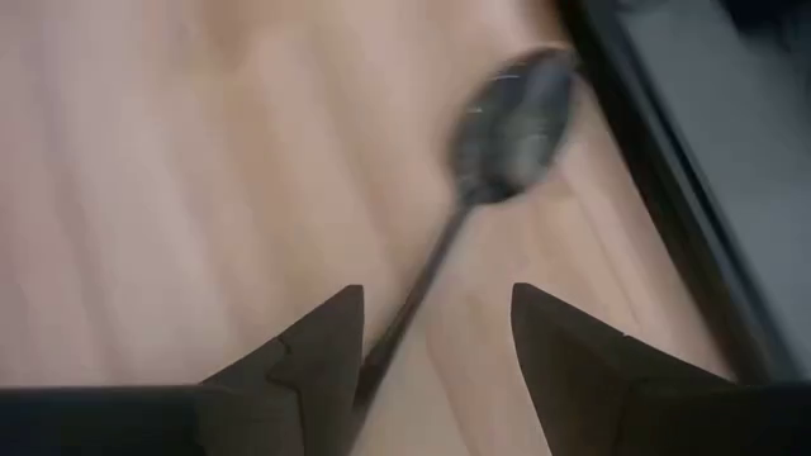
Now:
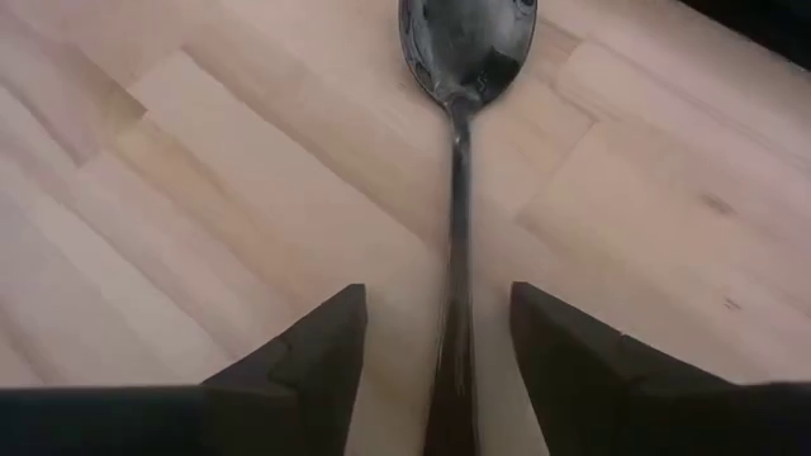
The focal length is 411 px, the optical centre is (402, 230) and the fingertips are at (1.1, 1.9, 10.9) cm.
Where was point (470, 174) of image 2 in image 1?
[455, 243]
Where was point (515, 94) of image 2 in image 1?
[512, 205]
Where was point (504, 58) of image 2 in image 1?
[514, 181]
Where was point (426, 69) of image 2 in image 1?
[463, 162]
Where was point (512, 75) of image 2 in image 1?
[516, 192]
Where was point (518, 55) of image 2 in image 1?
[529, 184]
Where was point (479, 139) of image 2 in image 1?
[474, 224]
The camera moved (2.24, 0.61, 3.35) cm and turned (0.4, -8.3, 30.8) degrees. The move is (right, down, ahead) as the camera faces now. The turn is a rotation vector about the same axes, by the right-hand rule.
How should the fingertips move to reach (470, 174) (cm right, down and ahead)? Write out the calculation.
In image 1: (455, 243)
Lens distortion: small
Without the rotation = (455, 243) rotated by (-0.4, 8.3, -30.8) degrees = (514, 200)
Disparity in x = 514 - 470 = 44 px
Pixels from centre = 514 - 402 = 112 px
Depth = (focal length * move right - pixels from centre * move ahead) / disparity = (411 * 2.24 - 112 * 3.35) / 44 = (920.64 - 375.2) / 44 = 545.44 / 44 = 12.4 cm
Right of the camera = (x - centre x) * depth / focal length = (470 - 402) * 12.4 / 411 = 2.1 cm
Down from the camera = (y - centre y) * depth / focal length = (174 - 230) * 12.4 / 411 = -1.7 cm
Offset = (right, down, depth) - fingertips = (2.1, -1.7, 12.4) - (1.1, 1.9, 10.9) = (1.0, -3.6, 1.5) cm
Between the fingers? no
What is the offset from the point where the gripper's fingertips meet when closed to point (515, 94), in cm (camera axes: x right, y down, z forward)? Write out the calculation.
In image 1: (512, 205)
Lens distortion: small
Without the rotation = (512, 205) rotated by (-0.4, 8.3, -30.8) degrees = (546, 135)
Disparity in y = 135 - 94 = 41 px
Pixels from centre = 135 - 230 = -95 px
Depth = (focal length * move down - pixels from centre * move ahead) / disparity = (411 * 0.61 - (-95) * 3.35) / 41 = (250.71 - (-318.25)) / 41 = 568.96 / 41 = 13.9 cm
Right of the camera = (x - centre x) * depth / focal length = (515 - 402) * 13.9 / 411 = 3.8 cm
Down from the camera = (y - centre y) * depth / focal length = (94 - 230) * 13.9 / 411 = -4.6 cm
Offset = (right, down, depth) - fingertips = (3.8, -4.6, 13.9) - (1.1, 1.9, 10.9) = (2.7, -6.5, 3.0) cm
Between the fingers? no
